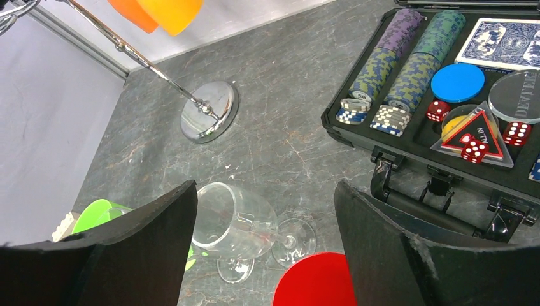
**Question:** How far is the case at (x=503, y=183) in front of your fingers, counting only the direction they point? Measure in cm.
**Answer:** 5.7

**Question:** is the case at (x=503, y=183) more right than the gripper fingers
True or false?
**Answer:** True.

